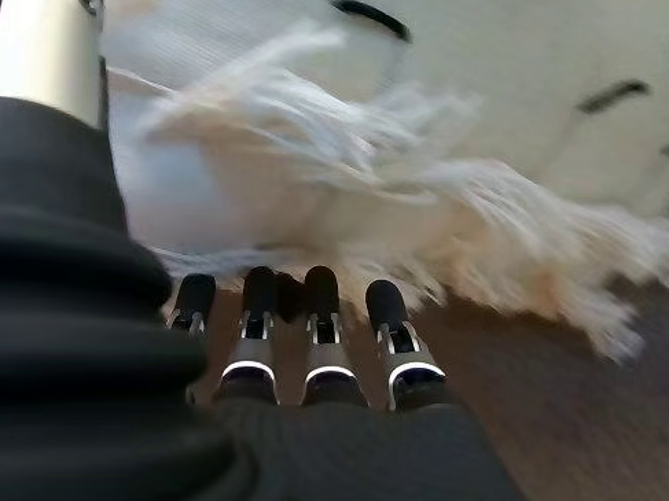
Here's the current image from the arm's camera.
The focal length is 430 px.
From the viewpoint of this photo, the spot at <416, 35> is 12 centimeters away.
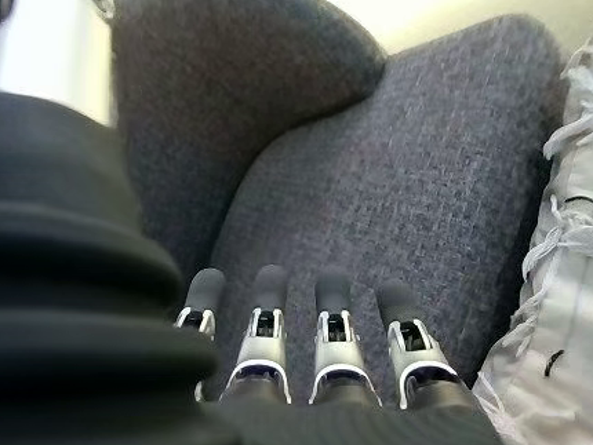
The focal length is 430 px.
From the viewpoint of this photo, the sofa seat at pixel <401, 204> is 44 centimeters away.
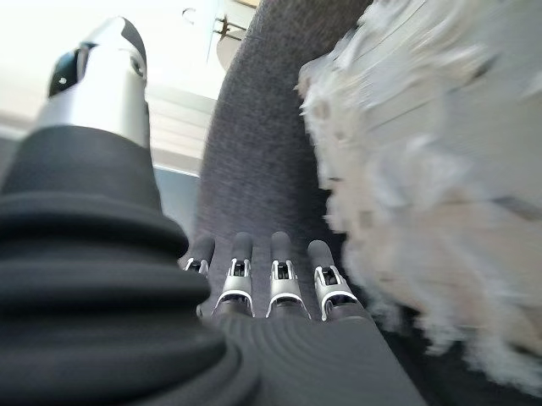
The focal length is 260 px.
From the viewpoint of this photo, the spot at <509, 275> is 20 centimeters away.
